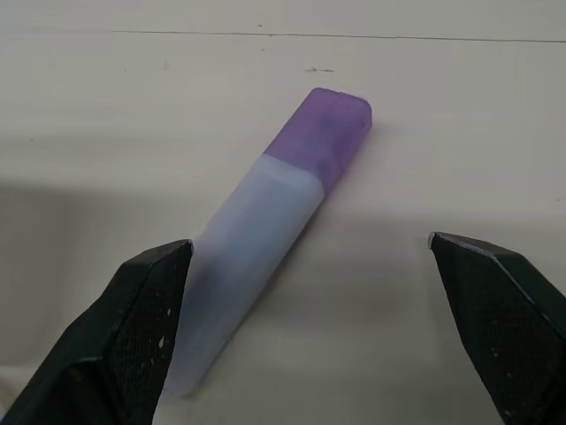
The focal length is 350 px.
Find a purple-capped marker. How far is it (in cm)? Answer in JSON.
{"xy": [269, 217], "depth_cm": 10.9}
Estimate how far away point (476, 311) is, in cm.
7.9
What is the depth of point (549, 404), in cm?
6.1
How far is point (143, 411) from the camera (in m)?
0.068
